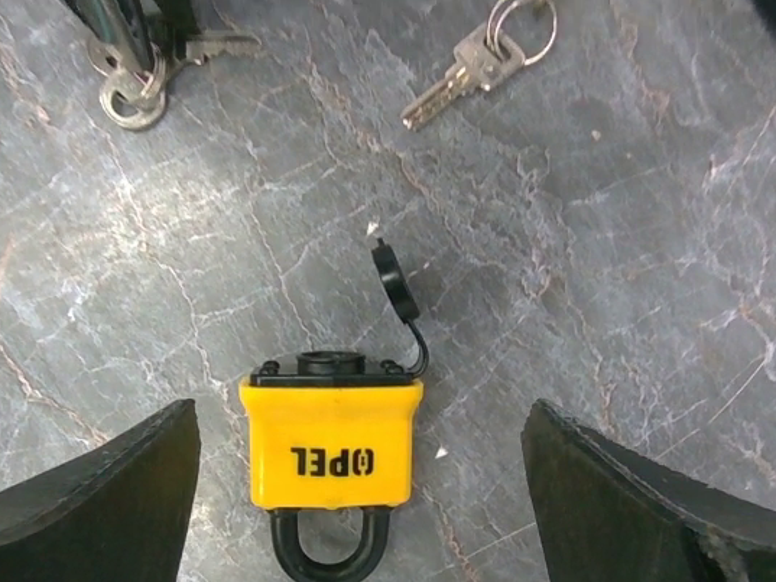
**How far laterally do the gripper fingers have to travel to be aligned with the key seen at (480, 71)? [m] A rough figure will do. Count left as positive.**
-0.04

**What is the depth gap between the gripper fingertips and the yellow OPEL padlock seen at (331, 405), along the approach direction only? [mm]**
9

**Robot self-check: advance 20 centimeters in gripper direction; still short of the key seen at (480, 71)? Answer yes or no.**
No

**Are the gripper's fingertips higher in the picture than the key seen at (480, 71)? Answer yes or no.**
No

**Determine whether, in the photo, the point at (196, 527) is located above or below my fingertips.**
Below

